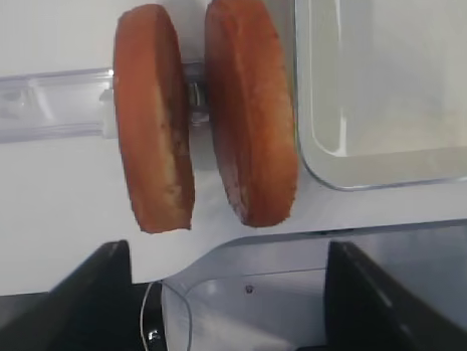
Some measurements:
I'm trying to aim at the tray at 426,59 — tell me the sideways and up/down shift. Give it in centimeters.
right 10.7, up 1.8
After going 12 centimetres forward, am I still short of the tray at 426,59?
Yes.
